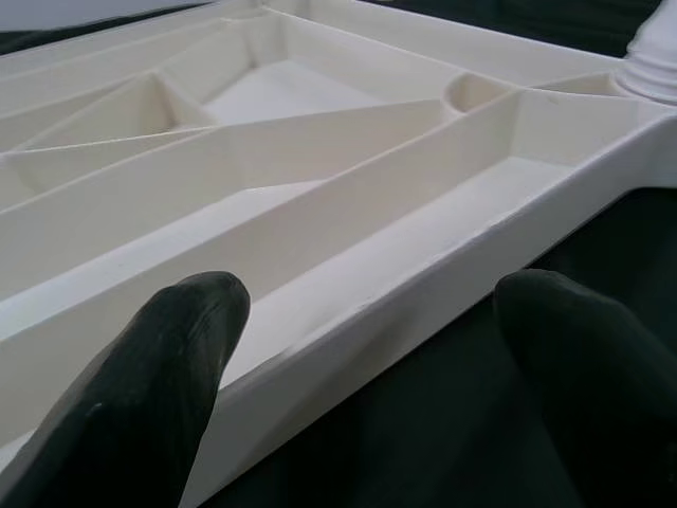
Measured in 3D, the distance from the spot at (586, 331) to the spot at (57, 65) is 31.8 centimeters.
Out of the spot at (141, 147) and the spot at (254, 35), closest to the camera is the spot at (141, 147).
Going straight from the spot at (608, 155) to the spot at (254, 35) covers 25.8 centimeters.
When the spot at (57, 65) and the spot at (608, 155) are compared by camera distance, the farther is the spot at (57, 65).
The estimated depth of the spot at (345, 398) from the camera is 13.6 centimeters.
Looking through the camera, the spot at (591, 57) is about 20.8 centimeters away.
